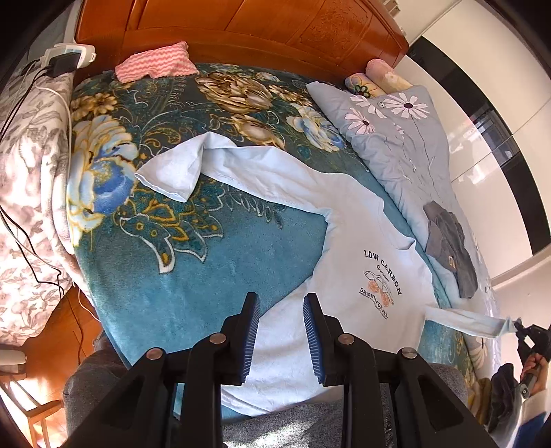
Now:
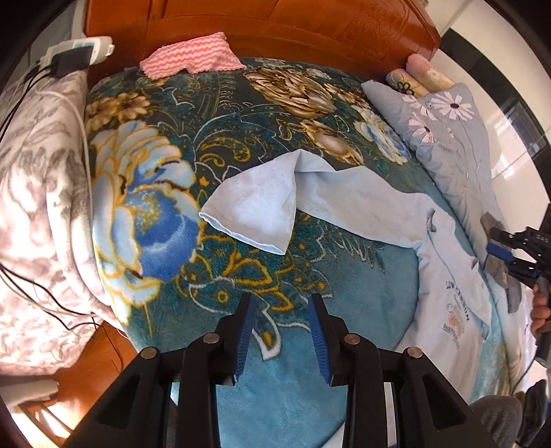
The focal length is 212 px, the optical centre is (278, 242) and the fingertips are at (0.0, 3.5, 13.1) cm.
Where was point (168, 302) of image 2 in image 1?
[105, 228]
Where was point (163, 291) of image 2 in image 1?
[104, 221]
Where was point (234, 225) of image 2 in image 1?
[155, 182]
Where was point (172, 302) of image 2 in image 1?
[108, 228]
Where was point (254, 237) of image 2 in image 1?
[167, 189]
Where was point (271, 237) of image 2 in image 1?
[178, 190]
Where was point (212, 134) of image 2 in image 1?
[156, 125]
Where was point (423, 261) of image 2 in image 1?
[331, 225]
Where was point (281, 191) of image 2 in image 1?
[188, 159]
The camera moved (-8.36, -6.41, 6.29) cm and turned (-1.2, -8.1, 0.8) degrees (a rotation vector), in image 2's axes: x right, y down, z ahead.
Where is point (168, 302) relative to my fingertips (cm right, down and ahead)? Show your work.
In image 1: (105, 228)
Lens distortion: too large to triangulate
Depth by eye ≈ 14.4 cm
Right of the camera ≈ -8.5 cm
Down from the camera ≈ 4.6 cm
Offset = (right, down, depth) - fingertips = (-8.5, 4.6, 14.4) - (0.0, 3.5, 13.1) = (-8.5, 1.1, 1.3) cm
If I closed now, would that point be between the fingertips? no
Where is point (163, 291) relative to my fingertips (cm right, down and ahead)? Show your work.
In image 1: (104, 221)
Lens distortion: too large to triangulate
Depth by eye ≈ 14.5 cm
Right of the camera ≈ -9.0 cm
Down from the camera ≈ 3.8 cm
Offset = (right, down, depth) - fingertips = (-9.0, 3.8, 14.5) - (0.0, 3.5, 13.1) = (-9.0, 0.3, 1.4) cm
If I closed now, would that point be between the fingertips? no
